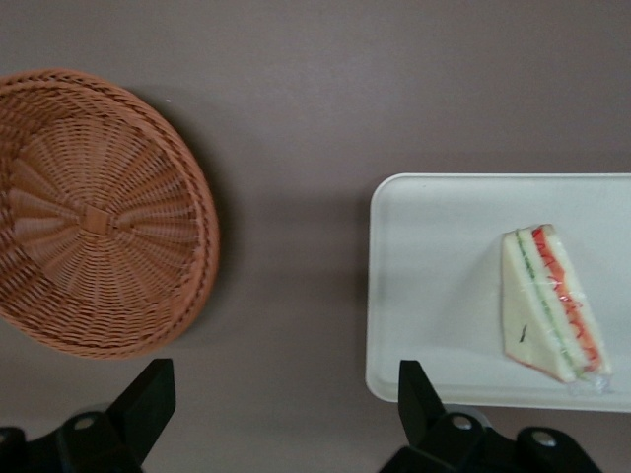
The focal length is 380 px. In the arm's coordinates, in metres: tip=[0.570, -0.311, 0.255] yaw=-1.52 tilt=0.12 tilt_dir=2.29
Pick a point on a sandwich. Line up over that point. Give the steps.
Sandwich: pixel (552, 304)
Where the gripper would land: (328, 233)
Gap right in the picture ≈ 0.207 m
Gap up in the picture ≈ -0.049 m
Picture right, in the arm's axes = (cos(yaw), sin(yaw)) = (cos(-1.52), sin(-1.52)) = (0.051, -0.999)
Picture up, in the arm's axes = (-sin(yaw), cos(yaw)) = (0.999, 0.051)
Move = gap right × picture right + gap up × picture up = 0.207 × (0.051, -0.999) + (-0.049) × (0.999, 0.051) = (-0.038, -0.209) m
New position = tip + move = (0.570, -0.311) + (-0.038, -0.209) = (0.532, -0.520) m
Distance to move = √((-0.038)² + (-0.209)²) = 0.212 m
Lined up to begin with (within 0.02 m)? 0.212 ≥ 0.02, so no
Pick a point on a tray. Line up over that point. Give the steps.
Tray: pixel (434, 296)
Where the gripper would land: (328, 233)
Gap right in the picture ≈ 0.116 m
Gap up in the picture ≈ -0.068 m
Picture right, in the arm's axes = (cos(yaw), sin(yaw)) = (cos(-1.52), sin(-1.52)) = (0.051, -0.999)
Picture up, in the arm's axes = (-sin(yaw), cos(yaw)) = (0.999, 0.051)
Move = gap right × picture right + gap up × picture up = 0.116 × (0.051, -0.999) + (-0.068) × (0.999, 0.051) = (-0.062, -0.119) m
New position = tip + move = (0.570, -0.311) + (-0.062, -0.119) = (0.508, -0.430) m
Distance to move = √((-0.062)² + (-0.119)²) = 0.134 m
Lined up to begin with (within 0.02 m)? 0.134 ≥ 0.02, so no
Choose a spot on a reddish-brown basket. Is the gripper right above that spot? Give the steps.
Reddish-brown basket: pixel (89, 217)
Where the gripper would land: (328, 233)
Gap right in the picture ≈ -0.259 m
Gap up in the picture ≈ 0.018 m
Picture right, in the arm's axes = (cos(yaw), sin(yaw)) = (cos(-1.52), sin(-1.52)) = (0.051, -0.999)
Picture up, in the arm's axes = (-sin(yaw), cos(yaw)) = (0.999, 0.051)
Move = gap right × picture right + gap up × picture up = -0.259 × (0.051, -0.999) + 0.018 × (0.999, 0.051) = (0.005, 0.260) m
New position = tip + move = (0.570, -0.311) + (0.005, 0.260) = (0.575, -0.051) m
Distance to move = √(0.005² + 0.260²) = 0.260 m
Lined up (within 0.02 m)? 0.260 ≥ 0.02, so no
